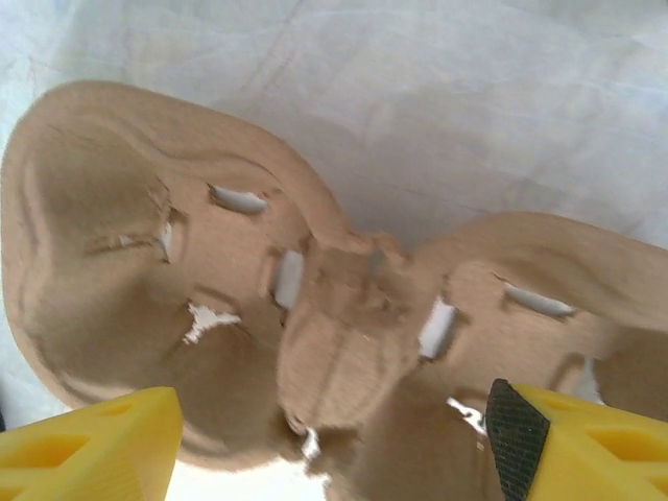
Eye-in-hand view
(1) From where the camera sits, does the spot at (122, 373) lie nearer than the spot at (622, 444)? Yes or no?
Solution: no
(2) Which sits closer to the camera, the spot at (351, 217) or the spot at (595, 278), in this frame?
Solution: spot at (595, 278)
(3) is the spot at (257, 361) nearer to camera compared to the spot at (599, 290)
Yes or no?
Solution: no
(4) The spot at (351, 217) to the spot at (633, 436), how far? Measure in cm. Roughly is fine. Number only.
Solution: 9
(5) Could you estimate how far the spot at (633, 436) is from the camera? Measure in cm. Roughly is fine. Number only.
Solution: 7
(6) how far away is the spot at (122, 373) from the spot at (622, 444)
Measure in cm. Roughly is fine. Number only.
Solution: 13
